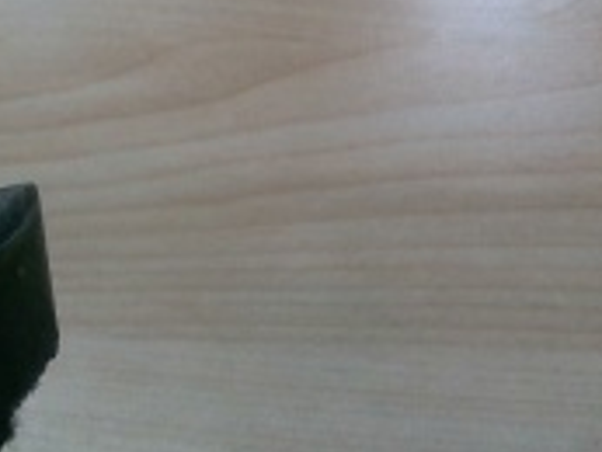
Straight-line distance, the point at (325, 196) to the point at (29, 130), in inches? Round it. Reply in plain English. Roughly 3 inches in a straight line.
Straight-line distance, the point at (53, 234) to the point at (582, 186), in inches? Round it. Reply in plain English. Roughly 4 inches in a straight line.
Straight-line distance, the point at (161, 22) to the point at (57, 446), in inches? Round it. Reply in plain English. Roughly 5 inches in a straight line.
depth check: the point at (161, 22) beyond the point at (165, 370)? Return a boolean. true
Tell me the distance from the viewpoint to the point at (325, 196). Report lengths in inches. Round it. Reply in plain English. I'd say 6 inches.
Quick one: the point at (53, 234) nearer the lens than the point at (57, 446)? Return a boolean. false
